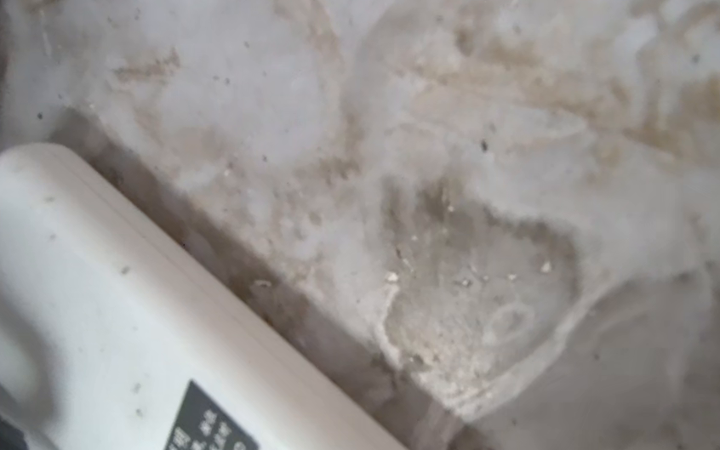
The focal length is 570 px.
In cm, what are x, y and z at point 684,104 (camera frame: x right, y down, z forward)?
(4.2, -1.4, 7.2)

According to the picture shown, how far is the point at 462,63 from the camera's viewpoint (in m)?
0.088

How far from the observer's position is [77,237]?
0.373ft

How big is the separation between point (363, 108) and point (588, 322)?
0.158 feet

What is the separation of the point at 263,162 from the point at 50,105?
0.061 metres

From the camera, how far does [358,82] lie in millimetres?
98

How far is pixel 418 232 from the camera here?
9.5 centimetres

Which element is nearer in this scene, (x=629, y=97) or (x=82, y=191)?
(x=629, y=97)

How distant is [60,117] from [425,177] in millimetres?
91

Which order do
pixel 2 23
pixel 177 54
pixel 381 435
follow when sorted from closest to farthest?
pixel 381 435 → pixel 177 54 → pixel 2 23

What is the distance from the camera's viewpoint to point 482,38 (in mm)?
86

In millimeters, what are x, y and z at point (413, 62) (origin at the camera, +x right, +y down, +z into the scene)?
(9, -23, 92)

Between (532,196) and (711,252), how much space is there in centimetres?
2.5

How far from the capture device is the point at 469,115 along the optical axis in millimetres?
88

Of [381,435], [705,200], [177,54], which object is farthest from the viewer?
[177,54]

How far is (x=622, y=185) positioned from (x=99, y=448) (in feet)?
0.355

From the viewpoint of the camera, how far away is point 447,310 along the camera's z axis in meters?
0.093

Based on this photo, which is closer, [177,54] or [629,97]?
[629,97]

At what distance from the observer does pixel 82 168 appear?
125mm

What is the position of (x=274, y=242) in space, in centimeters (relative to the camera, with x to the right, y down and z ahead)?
(-1.5, 0.4, 11.2)

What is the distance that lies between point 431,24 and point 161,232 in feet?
0.213

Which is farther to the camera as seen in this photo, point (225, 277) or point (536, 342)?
point (225, 277)

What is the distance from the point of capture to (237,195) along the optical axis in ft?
0.377
